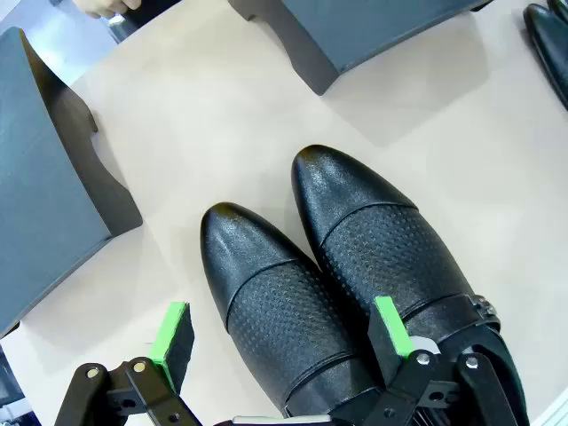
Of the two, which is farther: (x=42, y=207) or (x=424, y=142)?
(x=424, y=142)

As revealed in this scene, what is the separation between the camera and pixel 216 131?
0.274 metres

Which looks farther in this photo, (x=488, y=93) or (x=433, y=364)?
(x=488, y=93)

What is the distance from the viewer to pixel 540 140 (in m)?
0.241

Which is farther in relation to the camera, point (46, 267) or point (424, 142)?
point (424, 142)

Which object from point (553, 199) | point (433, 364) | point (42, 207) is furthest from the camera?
point (553, 199)

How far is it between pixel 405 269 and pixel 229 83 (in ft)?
0.726

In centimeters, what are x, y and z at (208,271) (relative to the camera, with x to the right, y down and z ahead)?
(-5.5, 3.9, 22.9)

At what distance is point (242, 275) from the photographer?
21.0cm

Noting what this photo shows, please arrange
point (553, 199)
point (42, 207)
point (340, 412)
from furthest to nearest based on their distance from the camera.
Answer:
point (553, 199) → point (42, 207) → point (340, 412)

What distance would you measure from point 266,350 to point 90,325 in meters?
0.194

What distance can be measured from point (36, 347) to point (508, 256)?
49.3 cm

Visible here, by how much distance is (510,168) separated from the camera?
24.2cm

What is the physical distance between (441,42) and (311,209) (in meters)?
0.227

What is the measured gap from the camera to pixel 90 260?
27.1 cm

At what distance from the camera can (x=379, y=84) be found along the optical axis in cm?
26.5

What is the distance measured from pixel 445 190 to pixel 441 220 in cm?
2.6

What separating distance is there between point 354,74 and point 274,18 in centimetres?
8.8

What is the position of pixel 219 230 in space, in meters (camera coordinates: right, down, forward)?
(-0.044, 0.009, 0.223)

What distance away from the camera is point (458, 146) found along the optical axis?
25.0cm

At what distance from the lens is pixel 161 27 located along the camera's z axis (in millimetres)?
301

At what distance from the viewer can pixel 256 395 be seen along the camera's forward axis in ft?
0.792

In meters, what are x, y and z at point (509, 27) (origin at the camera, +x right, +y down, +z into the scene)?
(0.264, -0.221, 0.258)
